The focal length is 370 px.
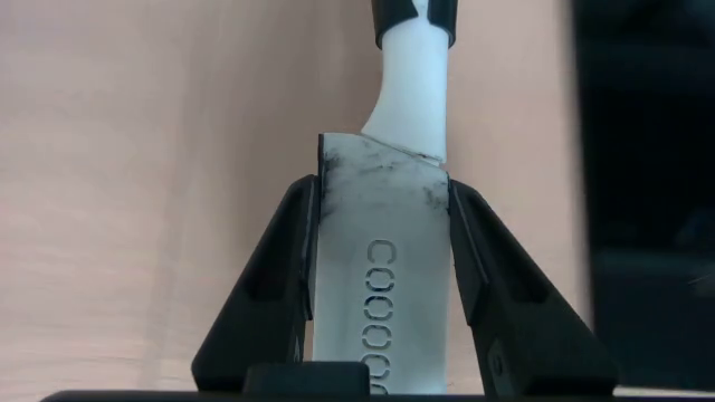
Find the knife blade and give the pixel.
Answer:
(382,278)

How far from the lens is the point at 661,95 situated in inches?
8.53

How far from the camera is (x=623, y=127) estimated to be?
0.690ft

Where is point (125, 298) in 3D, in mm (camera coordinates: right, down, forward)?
(-109, 47, 173)

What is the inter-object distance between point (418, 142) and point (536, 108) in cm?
12.1

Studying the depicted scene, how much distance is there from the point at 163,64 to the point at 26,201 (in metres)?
0.100

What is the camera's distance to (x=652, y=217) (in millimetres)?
197

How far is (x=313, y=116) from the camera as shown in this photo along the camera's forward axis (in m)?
0.204

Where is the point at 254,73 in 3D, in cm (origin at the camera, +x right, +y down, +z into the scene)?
(-5.8, -7.3, 21.0)

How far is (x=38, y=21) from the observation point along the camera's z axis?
0.685ft

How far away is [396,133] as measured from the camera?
0.428ft

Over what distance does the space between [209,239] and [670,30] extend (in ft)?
0.992

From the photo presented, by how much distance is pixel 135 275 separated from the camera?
0.576 ft

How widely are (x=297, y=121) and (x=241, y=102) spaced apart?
3.3 centimetres

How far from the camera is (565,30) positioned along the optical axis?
22.6cm
